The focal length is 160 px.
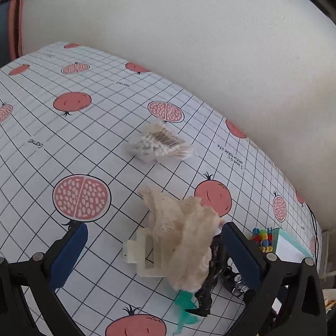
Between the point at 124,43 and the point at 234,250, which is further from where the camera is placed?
the point at 124,43

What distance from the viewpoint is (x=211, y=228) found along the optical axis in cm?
12.7

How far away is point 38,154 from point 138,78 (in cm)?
26.8

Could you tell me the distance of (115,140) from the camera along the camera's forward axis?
0.217m

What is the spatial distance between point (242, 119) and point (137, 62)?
351 mm

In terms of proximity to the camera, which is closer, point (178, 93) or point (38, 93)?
point (38, 93)

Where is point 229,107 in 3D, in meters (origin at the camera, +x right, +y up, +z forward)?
(0.168, 0.165, 0.390)

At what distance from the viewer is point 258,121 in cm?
37.1

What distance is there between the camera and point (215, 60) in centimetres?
32.2

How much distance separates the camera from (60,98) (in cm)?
22.1

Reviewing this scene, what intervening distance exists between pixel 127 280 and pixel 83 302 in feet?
0.190

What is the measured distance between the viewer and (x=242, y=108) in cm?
37.2

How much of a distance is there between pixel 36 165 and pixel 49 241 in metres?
0.100

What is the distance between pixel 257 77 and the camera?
0.299 metres

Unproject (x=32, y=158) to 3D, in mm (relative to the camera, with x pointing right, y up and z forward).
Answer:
(-180, 16, 156)

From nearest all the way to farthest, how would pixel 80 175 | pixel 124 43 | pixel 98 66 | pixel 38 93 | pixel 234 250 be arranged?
pixel 234 250, pixel 80 175, pixel 38 93, pixel 98 66, pixel 124 43

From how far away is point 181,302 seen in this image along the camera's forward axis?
0.443 ft
